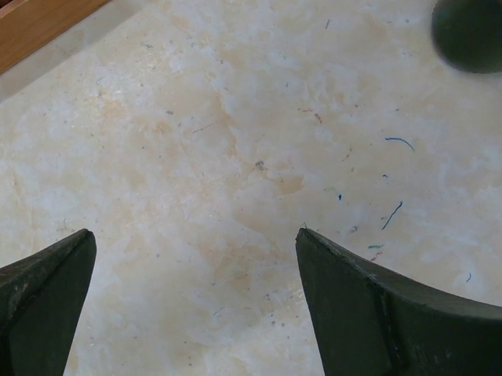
How much does the wrist need to advance for the fingertips to be even with the green bottle? Measure in cm. A rough figure will do. Don't use digits.
Twelve centimetres.
left or right of the gripper, the green bottle?
Right.
